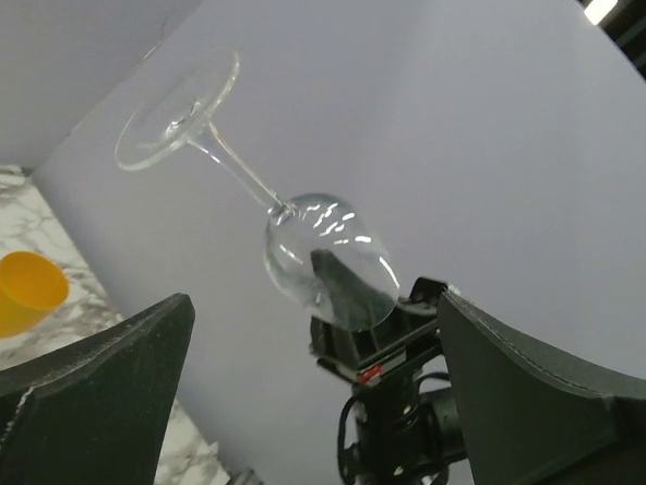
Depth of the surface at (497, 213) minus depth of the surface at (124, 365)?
574 mm.
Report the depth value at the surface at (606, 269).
641 mm.
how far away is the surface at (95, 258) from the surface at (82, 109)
291 mm.
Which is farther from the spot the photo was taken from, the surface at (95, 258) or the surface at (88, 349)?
The surface at (95, 258).
